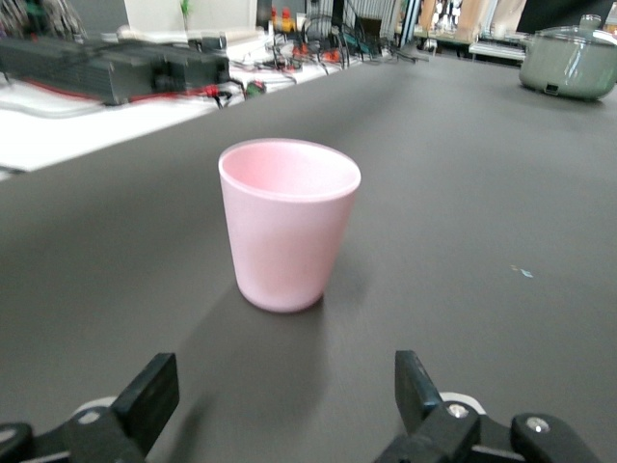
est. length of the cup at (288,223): 10.1 cm
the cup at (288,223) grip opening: 6.5 cm
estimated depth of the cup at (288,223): 17.5 cm
